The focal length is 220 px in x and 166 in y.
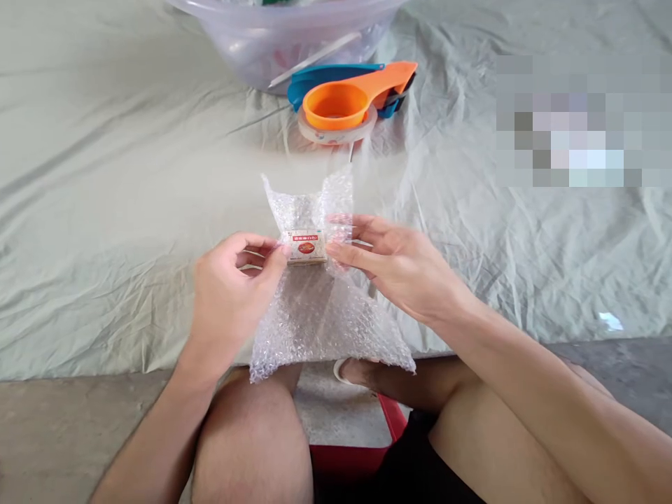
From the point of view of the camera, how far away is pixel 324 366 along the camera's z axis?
690mm

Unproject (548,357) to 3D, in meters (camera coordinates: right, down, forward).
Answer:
(0.140, 0.094, 0.181)

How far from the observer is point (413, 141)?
1.097ft

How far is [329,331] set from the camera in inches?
9.42

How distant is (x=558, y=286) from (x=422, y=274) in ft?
0.785

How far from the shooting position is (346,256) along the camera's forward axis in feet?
0.636

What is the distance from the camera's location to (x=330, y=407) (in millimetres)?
673

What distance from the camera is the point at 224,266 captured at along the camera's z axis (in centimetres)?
16.0

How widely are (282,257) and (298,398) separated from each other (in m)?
0.755

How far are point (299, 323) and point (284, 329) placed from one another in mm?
19

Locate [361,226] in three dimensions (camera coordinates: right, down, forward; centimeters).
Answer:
(2.3, -3.4, 23.2)

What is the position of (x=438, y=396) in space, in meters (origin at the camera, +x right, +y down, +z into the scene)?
(0.143, 0.278, 0.356)

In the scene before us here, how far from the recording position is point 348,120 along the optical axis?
10.90 inches

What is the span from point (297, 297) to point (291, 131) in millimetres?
309

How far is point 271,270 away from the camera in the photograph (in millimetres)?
179

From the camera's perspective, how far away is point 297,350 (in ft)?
0.753

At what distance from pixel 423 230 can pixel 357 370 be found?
52.5 cm

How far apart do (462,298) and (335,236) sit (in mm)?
115
